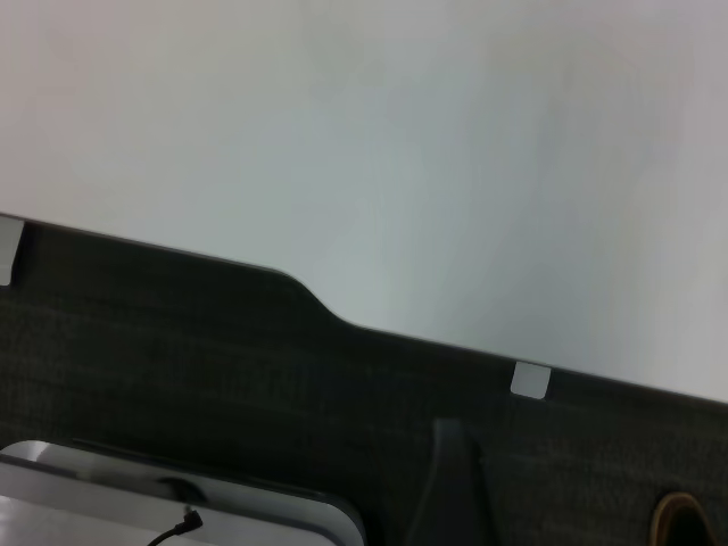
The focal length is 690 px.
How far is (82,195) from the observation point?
458 mm

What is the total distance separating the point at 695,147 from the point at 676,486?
0.992 metres

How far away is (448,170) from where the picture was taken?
1.482 ft

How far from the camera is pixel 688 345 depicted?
0.430 metres

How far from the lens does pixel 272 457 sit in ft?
4.255

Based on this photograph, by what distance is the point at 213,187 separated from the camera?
45.6 cm

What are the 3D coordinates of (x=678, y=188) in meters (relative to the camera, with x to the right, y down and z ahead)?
(0.204, -0.058, 0.445)

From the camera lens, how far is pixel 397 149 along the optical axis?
45.5 cm

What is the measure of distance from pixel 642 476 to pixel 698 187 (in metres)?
0.959

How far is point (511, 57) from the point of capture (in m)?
0.462

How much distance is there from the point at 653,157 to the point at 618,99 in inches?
1.75

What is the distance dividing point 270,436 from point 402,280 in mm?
929

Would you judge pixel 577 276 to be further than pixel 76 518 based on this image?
No

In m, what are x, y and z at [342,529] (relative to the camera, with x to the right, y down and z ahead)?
(-0.024, 0.412, 1.141)

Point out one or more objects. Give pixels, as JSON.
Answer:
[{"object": "notch", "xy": [317, 300]}]

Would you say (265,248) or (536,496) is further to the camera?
(536,496)

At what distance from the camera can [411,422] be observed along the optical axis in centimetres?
129.1
